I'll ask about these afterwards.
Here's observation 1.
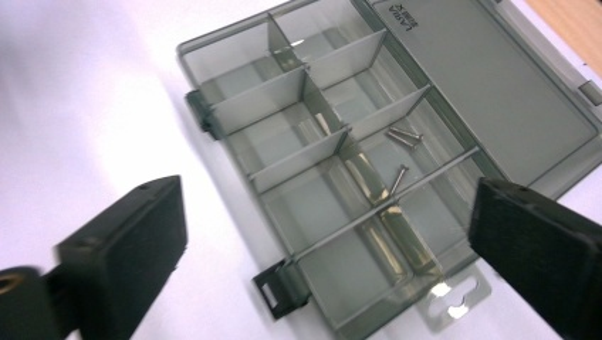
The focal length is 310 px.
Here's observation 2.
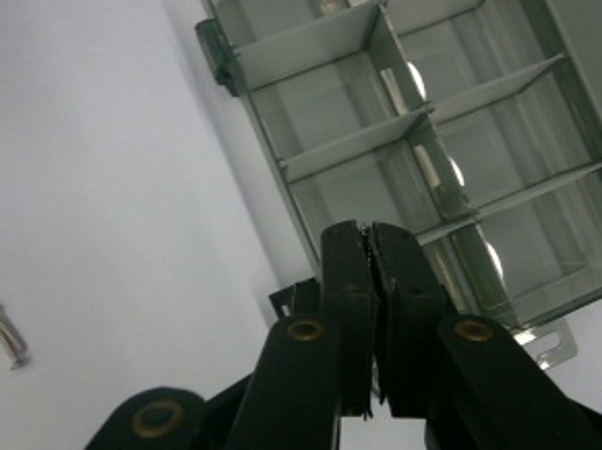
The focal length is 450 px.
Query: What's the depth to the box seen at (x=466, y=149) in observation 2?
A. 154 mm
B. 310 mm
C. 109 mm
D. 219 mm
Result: D
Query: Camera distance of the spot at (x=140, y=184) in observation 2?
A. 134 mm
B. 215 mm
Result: B
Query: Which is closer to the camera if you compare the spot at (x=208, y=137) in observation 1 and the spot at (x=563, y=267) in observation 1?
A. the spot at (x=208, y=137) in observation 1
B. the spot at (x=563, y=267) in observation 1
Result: B
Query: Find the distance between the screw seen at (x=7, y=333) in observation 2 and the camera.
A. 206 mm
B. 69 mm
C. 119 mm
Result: A
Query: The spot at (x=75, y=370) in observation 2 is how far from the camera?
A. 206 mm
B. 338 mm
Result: A
